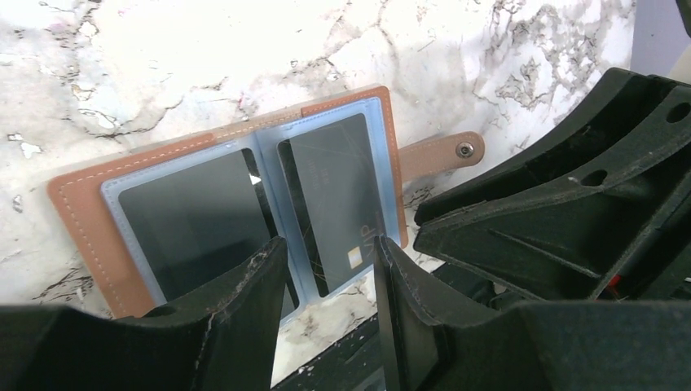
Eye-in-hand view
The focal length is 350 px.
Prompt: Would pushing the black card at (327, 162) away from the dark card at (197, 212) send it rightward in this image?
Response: yes

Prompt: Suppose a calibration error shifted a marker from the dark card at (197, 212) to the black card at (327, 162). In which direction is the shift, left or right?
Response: right

